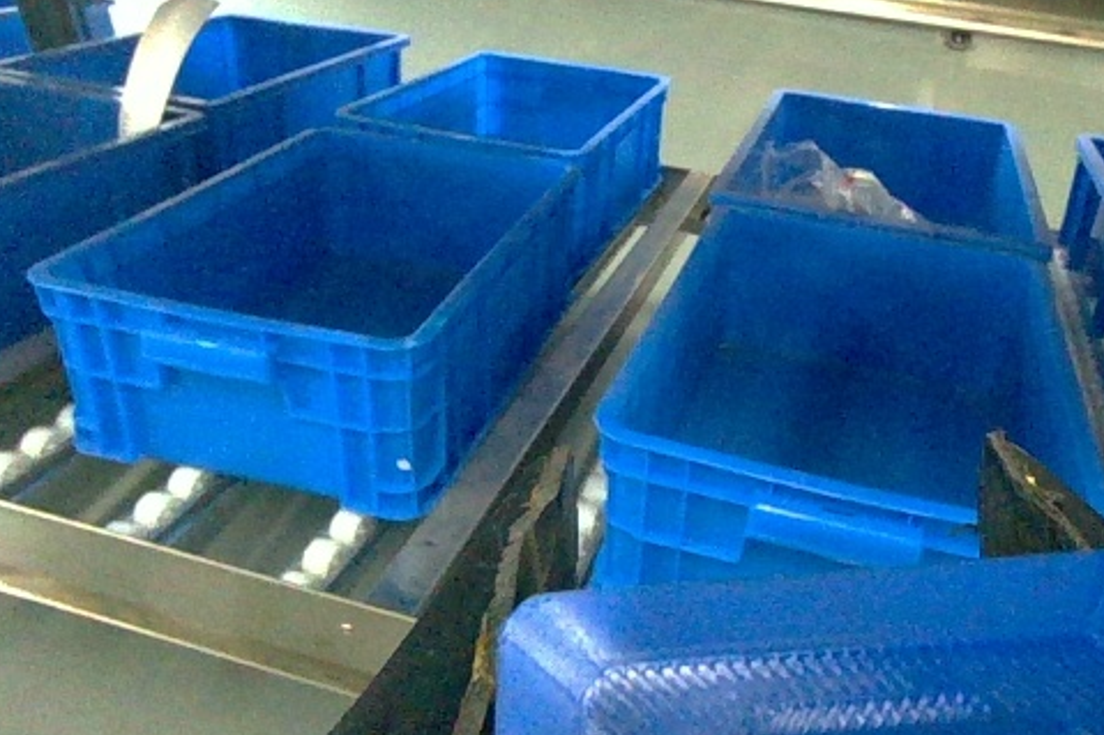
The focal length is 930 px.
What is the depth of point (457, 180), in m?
1.01
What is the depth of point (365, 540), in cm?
71.4
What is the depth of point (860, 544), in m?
0.55
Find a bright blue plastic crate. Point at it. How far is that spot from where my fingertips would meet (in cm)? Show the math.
Where the fingertips would meet: at (772, 494), depth ≈ 10.0 cm
Bright blue plastic crate: at (217, 369), depth ≈ 66.9 cm
Forward = object depth − fingertip depth = 66.9 − 10.0 = 56.9 cm
Right of the fingertips ≈ -35.0 cm
Down from the fingertips ≈ 3.9 cm
Distance = √(forward² + right² + down²) = √(56.9² + (-35.0)² + 3.9²) = 66.9 cm
